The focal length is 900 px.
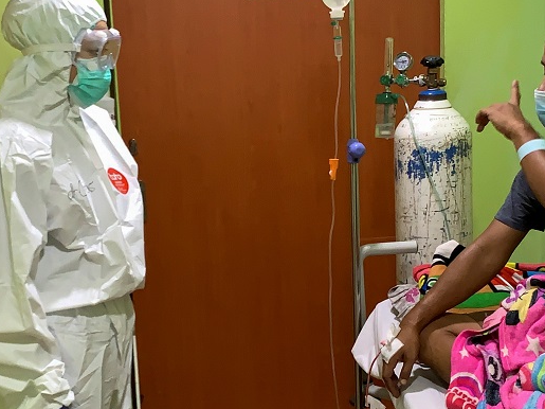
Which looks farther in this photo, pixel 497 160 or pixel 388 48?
pixel 497 160

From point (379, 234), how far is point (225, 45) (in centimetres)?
83

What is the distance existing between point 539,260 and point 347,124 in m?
0.81

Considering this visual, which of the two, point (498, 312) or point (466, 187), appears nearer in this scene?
point (498, 312)

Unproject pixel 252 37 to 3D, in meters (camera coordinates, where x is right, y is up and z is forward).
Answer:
(-0.07, 0.55, 2.98)

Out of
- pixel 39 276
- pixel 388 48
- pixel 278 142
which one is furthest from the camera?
pixel 278 142

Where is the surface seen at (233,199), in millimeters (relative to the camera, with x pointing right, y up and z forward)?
(-134, 16, 3061)

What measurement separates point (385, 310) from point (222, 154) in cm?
89

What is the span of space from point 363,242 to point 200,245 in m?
0.57

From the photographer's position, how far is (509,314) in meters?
1.88

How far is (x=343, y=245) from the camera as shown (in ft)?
10.2

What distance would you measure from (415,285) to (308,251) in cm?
73

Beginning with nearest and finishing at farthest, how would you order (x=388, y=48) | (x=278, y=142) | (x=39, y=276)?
(x=39, y=276) < (x=388, y=48) < (x=278, y=142)

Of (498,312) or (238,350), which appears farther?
(238,350)

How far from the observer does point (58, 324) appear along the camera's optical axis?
1.89m

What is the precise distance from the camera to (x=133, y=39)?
2.95 m

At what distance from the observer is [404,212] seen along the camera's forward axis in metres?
2.63

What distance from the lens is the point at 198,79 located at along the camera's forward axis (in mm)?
2990

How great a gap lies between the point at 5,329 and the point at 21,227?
202mm

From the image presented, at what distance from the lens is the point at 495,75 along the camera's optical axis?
9.89 feet

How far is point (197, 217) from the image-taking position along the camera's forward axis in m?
3.06

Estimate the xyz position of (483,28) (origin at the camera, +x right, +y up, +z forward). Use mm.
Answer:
(691, 576, 2984)

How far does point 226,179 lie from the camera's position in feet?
10.0
